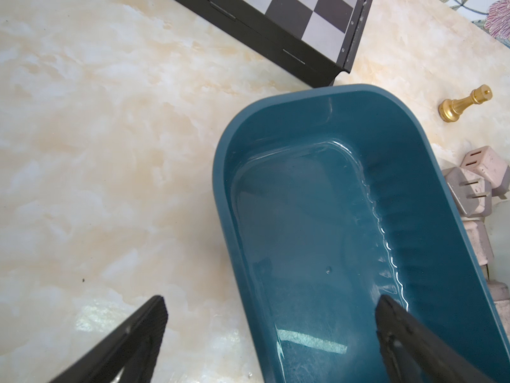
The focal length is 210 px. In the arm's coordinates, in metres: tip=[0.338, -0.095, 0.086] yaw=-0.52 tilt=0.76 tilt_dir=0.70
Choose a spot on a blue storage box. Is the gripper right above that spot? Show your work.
Blue storage box: at (341, 224)
Going straight down, the gripper lands at: (242, 281)
Gap right in the picture: about 0.089 m
Gap up in the picture: about 0.042 m
Picture right, in the arm's axes = (cos(yaw), sin(yaw)) = (cos(-0.52), sin(-0.52)) = (0.868, -0.497)
Picture up, in the arm's axes = (-sin(yaw), cos(yaw)) = (0.497, 0.868)
Move = gap right * picture right + gap up * picture up = 0.089 * (0.868, -0.497) + 0.042 * (0.497, 0.868) = (0.098, -0.008) m
Goal = tip + move = (0.338, -0.095) + (0.098, -0.008) = (0.436, -0.103) m
Length of the move = sqrt(0.098^2 + (-0.008)^2) = 0.098 m
Lined up (within 0.02 m)? 0.098 >= 0.02, so no
